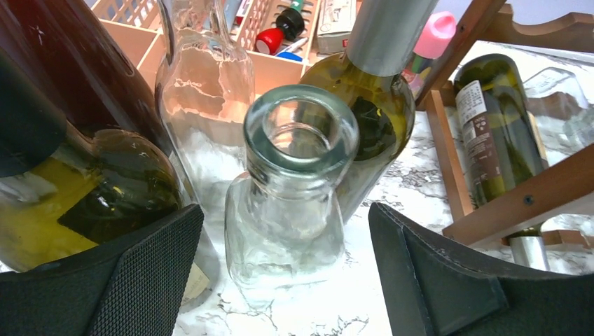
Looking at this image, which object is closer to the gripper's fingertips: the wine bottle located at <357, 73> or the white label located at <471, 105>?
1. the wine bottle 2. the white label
1. the wine bottle
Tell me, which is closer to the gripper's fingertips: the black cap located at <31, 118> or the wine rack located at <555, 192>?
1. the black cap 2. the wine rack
1. the black cap
